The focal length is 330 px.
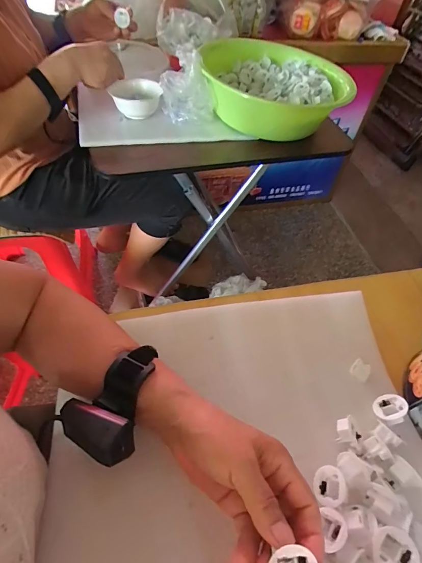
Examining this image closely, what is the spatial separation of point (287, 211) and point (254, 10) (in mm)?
812

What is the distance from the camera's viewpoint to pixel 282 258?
1.457 metres

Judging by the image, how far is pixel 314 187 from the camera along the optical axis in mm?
1607

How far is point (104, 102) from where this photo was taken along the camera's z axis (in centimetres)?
73.0

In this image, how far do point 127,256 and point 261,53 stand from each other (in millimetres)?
708

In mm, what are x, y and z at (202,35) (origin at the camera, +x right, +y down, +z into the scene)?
(-21, -603, 817)

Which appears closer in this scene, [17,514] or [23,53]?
[17,514]

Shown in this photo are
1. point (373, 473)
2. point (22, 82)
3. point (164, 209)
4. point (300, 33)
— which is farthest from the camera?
point (300, 33)

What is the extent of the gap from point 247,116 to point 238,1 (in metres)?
0.538

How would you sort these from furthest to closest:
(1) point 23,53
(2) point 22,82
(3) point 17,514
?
(1) point 23,53 → (2) point 22,82 → (3) point 17,514

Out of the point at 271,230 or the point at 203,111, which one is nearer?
the point at 203,111

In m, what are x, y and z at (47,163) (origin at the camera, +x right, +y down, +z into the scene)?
(-0.361, -0.260, 0.734)

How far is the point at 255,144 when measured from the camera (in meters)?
0.736

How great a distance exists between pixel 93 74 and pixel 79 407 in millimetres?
715

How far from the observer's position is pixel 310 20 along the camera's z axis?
1.098 meters

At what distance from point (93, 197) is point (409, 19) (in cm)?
213.5

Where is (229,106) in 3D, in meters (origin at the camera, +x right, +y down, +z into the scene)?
(0.039, -0.362, 0.690)

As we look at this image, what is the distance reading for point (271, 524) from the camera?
231 mm

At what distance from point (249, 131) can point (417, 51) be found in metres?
1.852

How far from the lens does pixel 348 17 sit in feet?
3.667

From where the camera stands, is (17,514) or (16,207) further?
(16,207)

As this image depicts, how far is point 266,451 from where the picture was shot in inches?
10.23

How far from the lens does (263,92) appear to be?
0.777 meters
